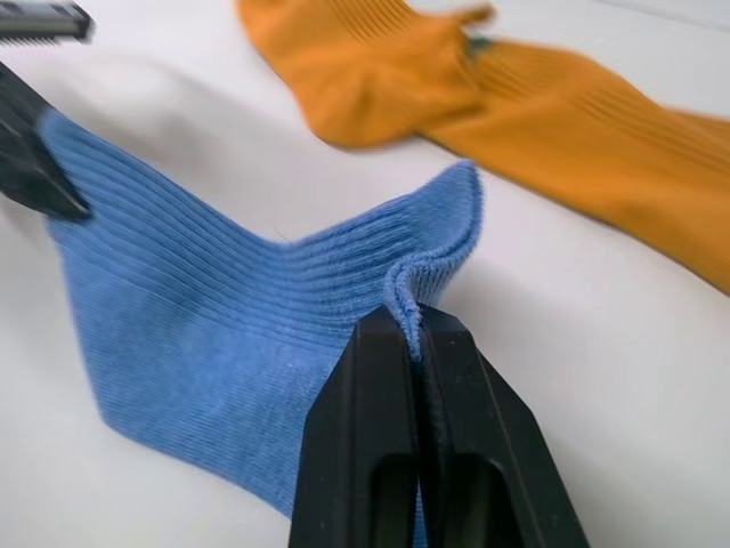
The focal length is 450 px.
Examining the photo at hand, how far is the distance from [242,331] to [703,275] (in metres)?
0.144

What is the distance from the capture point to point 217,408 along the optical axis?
0.398ft

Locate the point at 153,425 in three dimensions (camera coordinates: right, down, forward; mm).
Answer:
(-60, 43, 124)

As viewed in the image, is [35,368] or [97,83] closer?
[35,368]

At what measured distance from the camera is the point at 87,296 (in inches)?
5.48

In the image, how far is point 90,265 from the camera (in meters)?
0.141

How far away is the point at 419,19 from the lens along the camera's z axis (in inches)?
8.47

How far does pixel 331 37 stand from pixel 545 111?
11.8cm

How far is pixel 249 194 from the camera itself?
18.4 centimetres

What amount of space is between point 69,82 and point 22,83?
0.106 meters

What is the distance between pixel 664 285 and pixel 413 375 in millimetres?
107

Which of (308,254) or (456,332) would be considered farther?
(308,254)

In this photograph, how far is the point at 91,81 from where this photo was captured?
251 mm

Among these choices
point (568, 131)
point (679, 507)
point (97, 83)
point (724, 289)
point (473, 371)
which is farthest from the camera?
point (97, 83)

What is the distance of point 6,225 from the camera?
191 millimetres

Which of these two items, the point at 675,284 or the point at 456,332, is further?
the point at 675,284

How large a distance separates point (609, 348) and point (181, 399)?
12.4 cm

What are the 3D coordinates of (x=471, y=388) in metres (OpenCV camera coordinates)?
(0.016, 0.017, 0.066)

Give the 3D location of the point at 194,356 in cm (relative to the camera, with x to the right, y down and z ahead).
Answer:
(-5.0, 2.5, 13.1)

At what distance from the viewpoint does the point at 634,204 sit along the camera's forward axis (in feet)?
0.492

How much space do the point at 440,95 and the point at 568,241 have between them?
80mm

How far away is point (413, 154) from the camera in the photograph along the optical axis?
183 millimetres

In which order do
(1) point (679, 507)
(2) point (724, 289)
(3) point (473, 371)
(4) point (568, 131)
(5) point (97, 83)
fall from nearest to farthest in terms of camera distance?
(3) point (473, 371) → (1) point (679, 507) → (2) point (724, 289) → (4) point (568, 131) → (5) point (97, 83)
